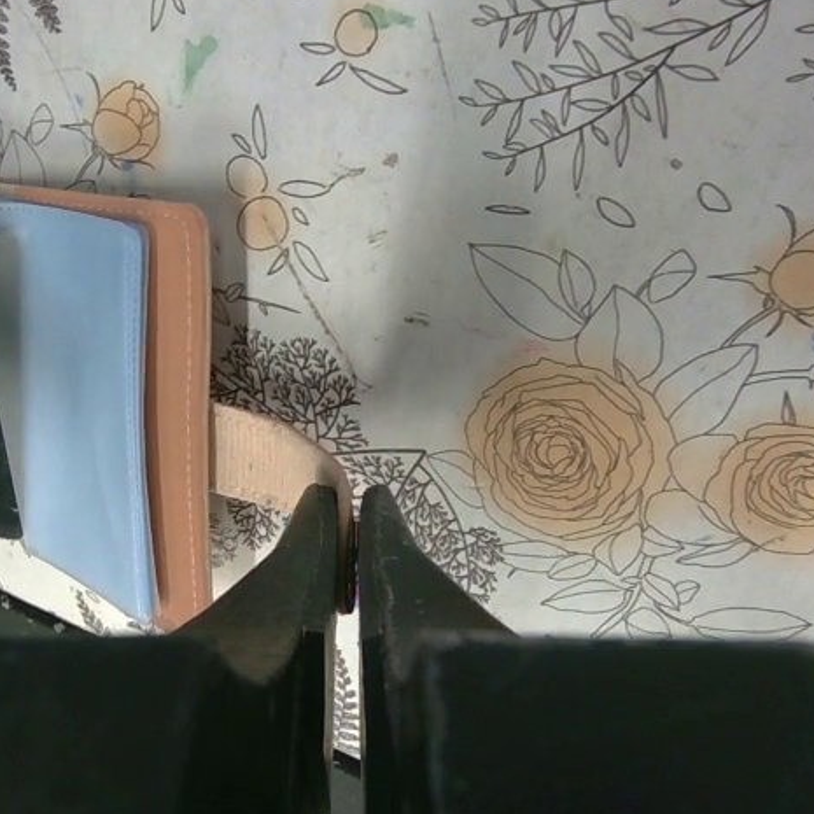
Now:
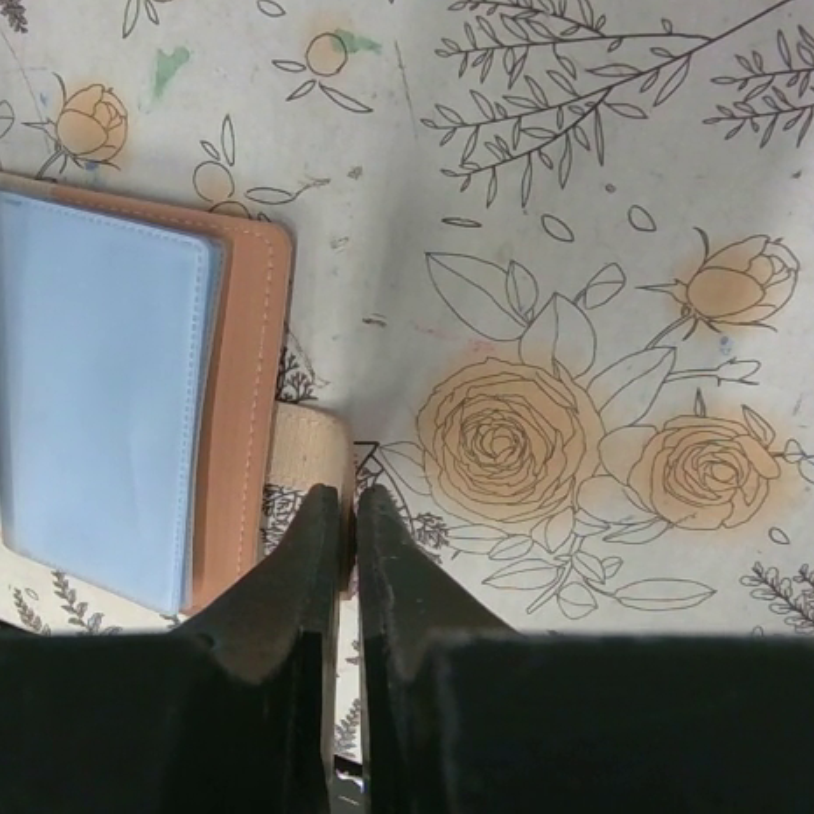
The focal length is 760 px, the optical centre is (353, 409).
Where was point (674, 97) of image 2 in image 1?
[751, 52]
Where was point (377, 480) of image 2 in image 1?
[423, 490]
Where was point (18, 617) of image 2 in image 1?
[81, 618]
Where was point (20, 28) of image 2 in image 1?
[54, 29]
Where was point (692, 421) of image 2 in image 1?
[779, 429]
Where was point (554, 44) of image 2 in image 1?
[605, 2]
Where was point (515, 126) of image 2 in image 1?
[564, 99]
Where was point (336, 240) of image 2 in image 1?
[374, 234]
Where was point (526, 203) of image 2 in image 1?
[578, 186]
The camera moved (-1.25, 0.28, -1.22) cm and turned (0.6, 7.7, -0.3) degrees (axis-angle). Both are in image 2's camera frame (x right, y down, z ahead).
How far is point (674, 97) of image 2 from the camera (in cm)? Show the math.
In image 1: (751, 52)
Lens distortion: small
Corrected for the turn = (751, 52) rotated by (-0.6, -7.7, 0.3) degrees = (629, 84)
Parallax in x = 629 - 674 = -45 px
Pixels from centre = 629 - 353 = 276 px
Depth = (focal length * move right - pixels from centre * move ahead) / parallax = (760 * (-1.25) - 276 * (-1.22)) / (-45) = (-950 - (-336.72)) / (-45) = -613.28 / (-45) = 13.6 cm
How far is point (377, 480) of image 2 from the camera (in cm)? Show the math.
In image 1: (423, 490)
Lens distortion: small
Corrected for the turn = (423, 490) rotated by (-0.6, -7.7, 0.3) degrees = (320, 498)
Parallax in x = 320 - 377 = -57 px
Pixels from centre = 320 - 353 = -33 px
Depth = (focal length * move right - pixels from centre * move ahead) / parallax = (760 * (-1.25) - (-33) * (-1.22)) / (-57) = (-950 - 40.26) / (-57) = -990.26 / (-57) = 17.4 cm
